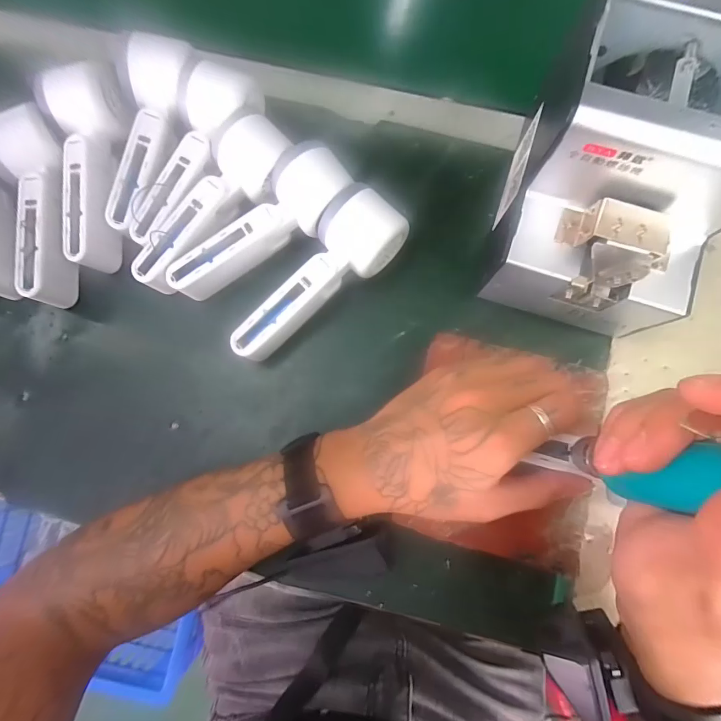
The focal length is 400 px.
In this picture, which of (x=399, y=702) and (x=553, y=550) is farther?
(x=399, y=702)

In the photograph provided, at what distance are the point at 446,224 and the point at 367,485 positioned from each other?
24.2 centimetres

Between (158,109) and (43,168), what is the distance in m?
0.104

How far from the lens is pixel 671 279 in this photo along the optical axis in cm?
26.8

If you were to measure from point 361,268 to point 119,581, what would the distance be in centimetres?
26.5

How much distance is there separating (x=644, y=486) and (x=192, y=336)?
1.089ft

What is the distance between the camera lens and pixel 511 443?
21.5 cm

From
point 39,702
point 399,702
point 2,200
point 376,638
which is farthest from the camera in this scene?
point 376,638

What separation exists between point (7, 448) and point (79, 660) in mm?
183

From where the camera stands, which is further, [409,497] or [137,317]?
[137,317]

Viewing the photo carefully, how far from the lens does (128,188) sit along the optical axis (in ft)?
1.054

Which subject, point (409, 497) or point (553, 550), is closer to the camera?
point (409, 497)

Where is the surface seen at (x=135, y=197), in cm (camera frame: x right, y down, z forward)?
(-18.0, -13.1, 32.1)

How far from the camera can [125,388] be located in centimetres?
33.6

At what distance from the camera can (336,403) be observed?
13.47 inches

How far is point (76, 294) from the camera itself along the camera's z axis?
1.123 ft

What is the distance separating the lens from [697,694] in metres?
0.175

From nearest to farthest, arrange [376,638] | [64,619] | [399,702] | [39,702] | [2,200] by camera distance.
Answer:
1. [39,702]
2. [64,619]
3. [2,200]
4. [399,702]
5. [376,638]

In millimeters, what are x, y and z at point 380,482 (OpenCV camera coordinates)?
(12, 74, 243)

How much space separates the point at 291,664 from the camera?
1.297 ft

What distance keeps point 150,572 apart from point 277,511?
8.5 cm

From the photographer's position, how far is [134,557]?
0.249 metres

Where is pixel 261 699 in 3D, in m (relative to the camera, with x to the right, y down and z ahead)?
(-0.098, 0.334, 0.394)
